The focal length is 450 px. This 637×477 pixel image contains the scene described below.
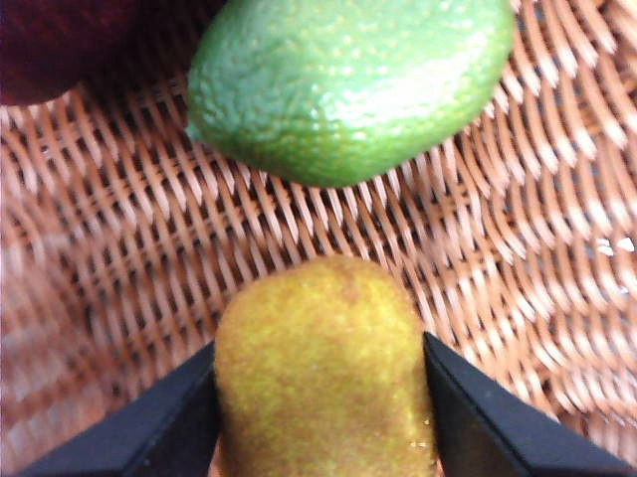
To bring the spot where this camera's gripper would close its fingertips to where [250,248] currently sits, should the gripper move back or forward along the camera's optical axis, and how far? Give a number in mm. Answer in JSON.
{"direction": "forward", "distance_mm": 26}

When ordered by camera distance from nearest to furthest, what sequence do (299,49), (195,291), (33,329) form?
(299,49) → (33,329) → (195,291)

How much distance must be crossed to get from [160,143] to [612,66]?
126mm

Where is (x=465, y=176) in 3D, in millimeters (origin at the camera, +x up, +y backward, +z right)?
(21, -152, 47)

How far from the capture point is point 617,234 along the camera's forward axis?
11.9 centimetres

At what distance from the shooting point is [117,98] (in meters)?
0.141

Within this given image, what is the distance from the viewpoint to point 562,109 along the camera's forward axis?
4.69 inches

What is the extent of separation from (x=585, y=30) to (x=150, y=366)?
0.155m

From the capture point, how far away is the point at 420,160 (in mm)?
153

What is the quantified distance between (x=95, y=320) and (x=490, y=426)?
4.65 inches

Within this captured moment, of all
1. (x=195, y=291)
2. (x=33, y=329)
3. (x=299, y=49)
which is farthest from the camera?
(x=195, y=291)

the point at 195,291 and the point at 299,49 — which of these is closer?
the point at 299,49

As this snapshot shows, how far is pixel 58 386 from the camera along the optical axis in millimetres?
125

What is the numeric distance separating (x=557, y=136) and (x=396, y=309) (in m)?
0.065

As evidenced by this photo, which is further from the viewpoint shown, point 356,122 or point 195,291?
point 195,291

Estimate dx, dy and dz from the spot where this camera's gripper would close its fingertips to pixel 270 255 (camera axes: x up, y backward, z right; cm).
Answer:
(2.4, -2.6, -1.9)

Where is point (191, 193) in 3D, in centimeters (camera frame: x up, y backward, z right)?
(1.5, -14.7, -4.4)

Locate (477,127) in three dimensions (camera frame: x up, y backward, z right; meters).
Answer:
(0.036, -0.144, 0.048)

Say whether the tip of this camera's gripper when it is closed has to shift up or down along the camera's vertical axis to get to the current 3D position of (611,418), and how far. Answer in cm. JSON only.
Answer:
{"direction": "down", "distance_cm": 2.7}

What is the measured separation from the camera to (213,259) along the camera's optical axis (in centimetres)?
14.8

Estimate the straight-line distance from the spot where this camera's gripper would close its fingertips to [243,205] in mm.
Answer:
55

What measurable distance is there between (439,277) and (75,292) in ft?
0.383

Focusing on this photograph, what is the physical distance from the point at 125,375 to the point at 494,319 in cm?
12.3

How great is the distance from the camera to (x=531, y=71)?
0.403 ft

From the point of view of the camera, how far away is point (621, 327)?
129 mm

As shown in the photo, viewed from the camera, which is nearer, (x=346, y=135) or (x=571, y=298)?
(x=346, y=135)

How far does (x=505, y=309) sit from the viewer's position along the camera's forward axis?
0.156 m
